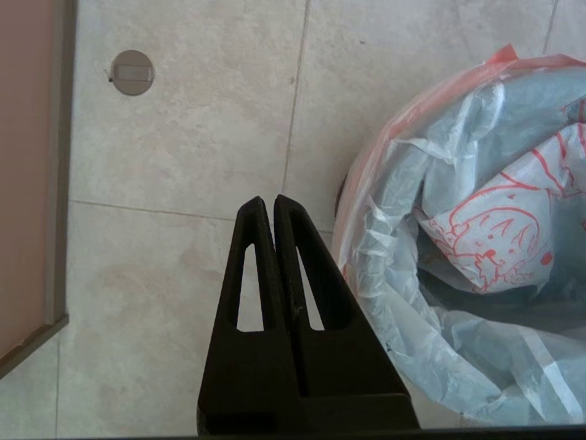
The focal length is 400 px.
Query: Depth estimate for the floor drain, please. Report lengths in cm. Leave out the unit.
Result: 54.7
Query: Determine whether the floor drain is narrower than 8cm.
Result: yes
